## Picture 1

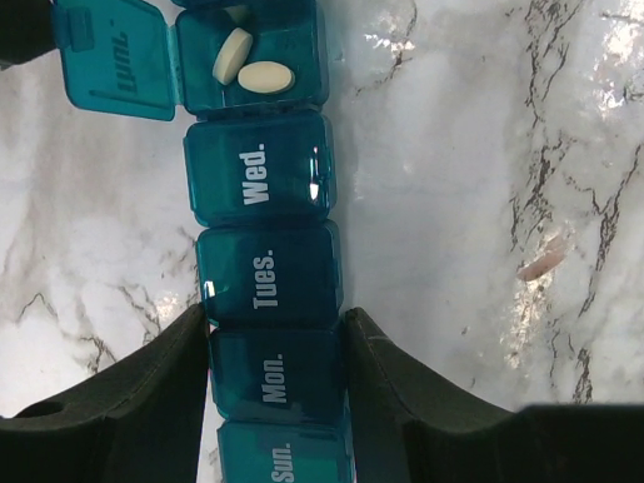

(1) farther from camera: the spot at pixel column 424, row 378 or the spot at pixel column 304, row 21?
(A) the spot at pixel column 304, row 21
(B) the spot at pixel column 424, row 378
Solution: A
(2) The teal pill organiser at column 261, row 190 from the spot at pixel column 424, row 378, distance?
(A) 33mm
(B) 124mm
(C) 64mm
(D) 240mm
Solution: C
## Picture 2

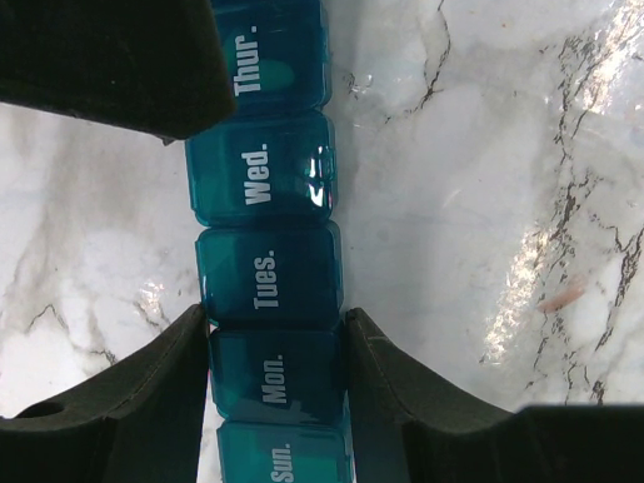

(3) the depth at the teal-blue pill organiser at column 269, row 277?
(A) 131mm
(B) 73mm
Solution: A
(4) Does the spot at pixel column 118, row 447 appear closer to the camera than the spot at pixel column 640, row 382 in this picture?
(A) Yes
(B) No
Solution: A
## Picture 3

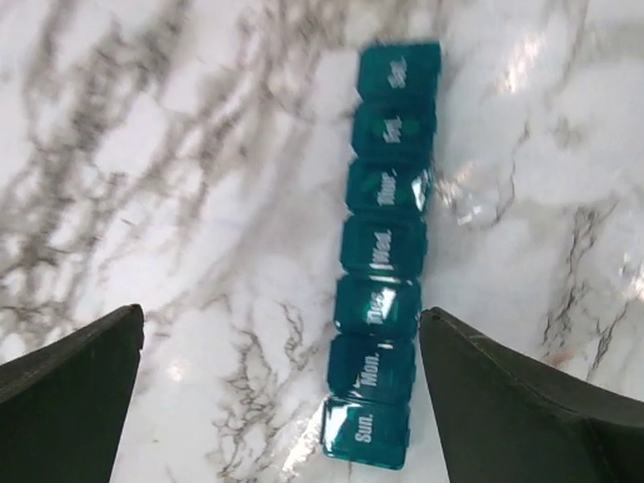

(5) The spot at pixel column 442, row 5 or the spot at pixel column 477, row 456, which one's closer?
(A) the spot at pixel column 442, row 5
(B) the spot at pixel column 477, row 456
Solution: B
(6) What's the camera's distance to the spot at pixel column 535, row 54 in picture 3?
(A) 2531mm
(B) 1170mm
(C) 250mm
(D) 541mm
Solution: C
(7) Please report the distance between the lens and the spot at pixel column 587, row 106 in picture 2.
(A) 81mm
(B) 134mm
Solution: B
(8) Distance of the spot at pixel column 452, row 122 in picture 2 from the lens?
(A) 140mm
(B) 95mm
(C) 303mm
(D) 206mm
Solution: A
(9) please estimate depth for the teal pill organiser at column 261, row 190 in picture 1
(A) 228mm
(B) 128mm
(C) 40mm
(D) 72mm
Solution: B
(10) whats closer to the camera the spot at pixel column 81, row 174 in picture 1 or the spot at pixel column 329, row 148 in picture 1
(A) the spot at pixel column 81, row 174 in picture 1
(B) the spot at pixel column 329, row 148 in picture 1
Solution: B
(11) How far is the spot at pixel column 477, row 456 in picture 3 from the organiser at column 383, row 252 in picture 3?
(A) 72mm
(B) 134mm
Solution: B
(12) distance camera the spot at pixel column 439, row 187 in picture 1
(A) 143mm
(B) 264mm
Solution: A
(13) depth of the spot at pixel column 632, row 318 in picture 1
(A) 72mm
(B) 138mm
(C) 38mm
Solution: B
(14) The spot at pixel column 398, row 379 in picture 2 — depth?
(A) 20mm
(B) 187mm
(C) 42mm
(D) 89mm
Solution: D
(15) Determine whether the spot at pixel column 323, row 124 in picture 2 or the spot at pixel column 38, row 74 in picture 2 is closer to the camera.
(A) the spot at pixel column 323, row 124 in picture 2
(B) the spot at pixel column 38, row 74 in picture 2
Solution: B
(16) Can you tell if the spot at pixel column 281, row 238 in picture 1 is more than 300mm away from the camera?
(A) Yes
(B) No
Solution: B
